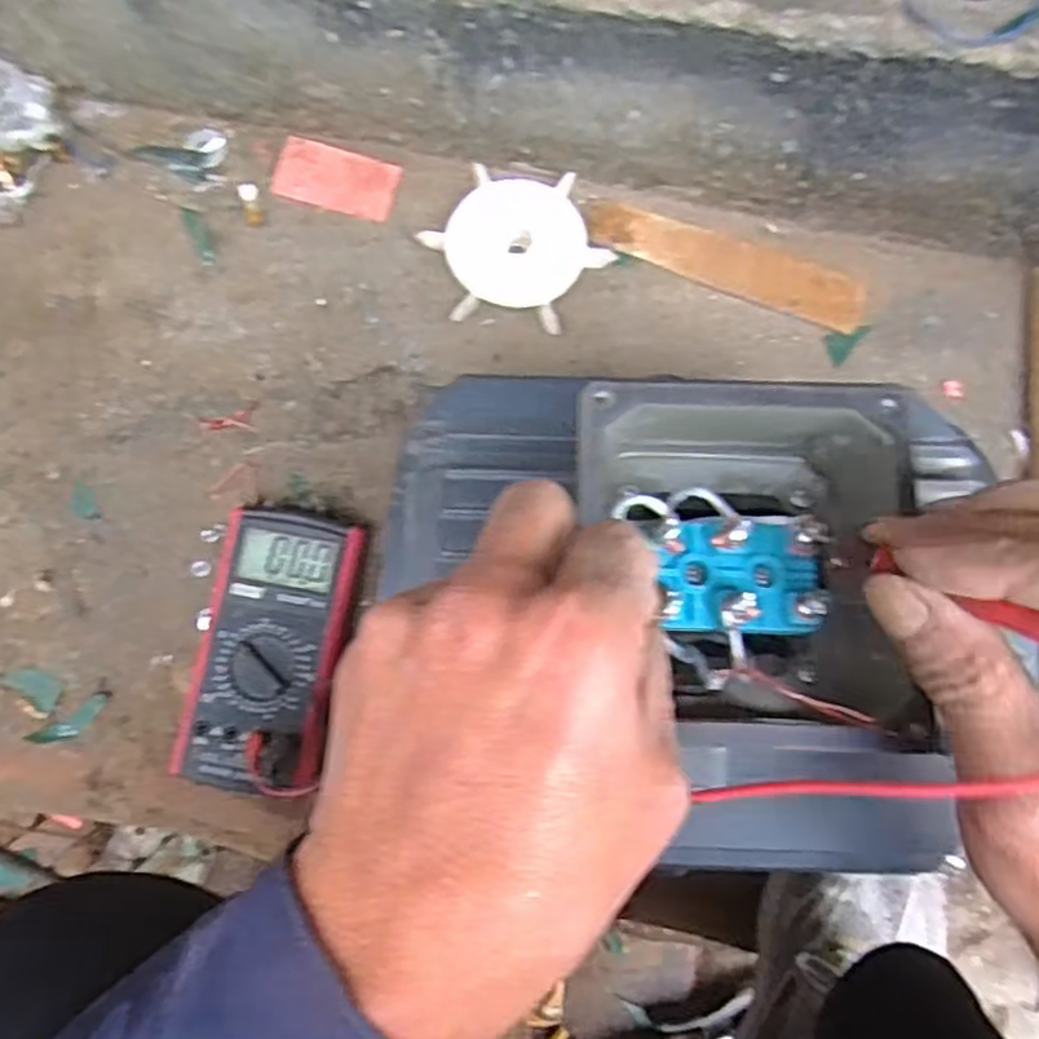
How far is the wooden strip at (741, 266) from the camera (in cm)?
61.1
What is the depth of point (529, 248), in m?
0.58
